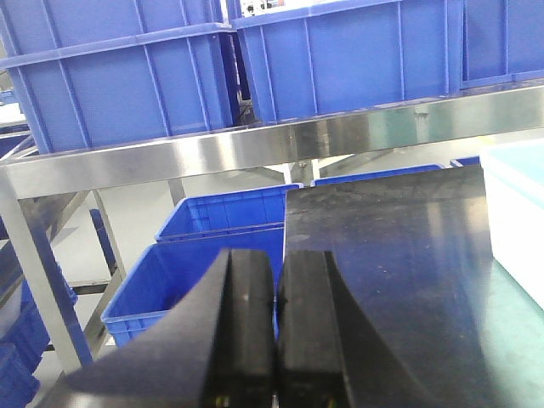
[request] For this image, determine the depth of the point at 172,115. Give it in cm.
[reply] 66.1 centimetres
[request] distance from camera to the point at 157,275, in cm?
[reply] 108.9 centimetres
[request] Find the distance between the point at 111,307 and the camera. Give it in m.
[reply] 0.861 metres
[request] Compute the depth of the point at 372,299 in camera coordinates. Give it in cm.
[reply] 36.4 centimetres
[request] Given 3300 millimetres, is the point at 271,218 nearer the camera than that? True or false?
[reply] true
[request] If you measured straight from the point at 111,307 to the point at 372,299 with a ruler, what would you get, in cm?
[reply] 65.8 centimetres
